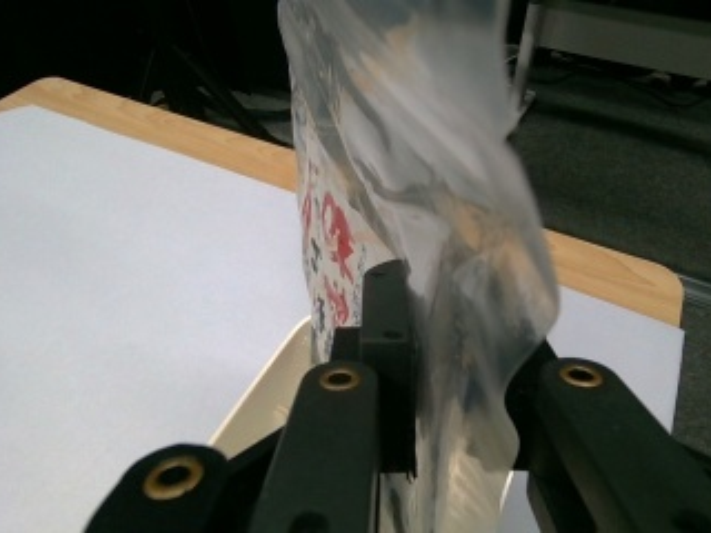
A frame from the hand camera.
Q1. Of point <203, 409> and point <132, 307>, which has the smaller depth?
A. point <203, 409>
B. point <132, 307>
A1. A. point <203, 409>

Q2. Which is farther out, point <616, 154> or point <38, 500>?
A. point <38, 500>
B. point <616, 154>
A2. B. point <616, 154>

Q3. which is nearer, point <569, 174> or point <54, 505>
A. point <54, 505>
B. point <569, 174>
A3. A. point <54, 505>

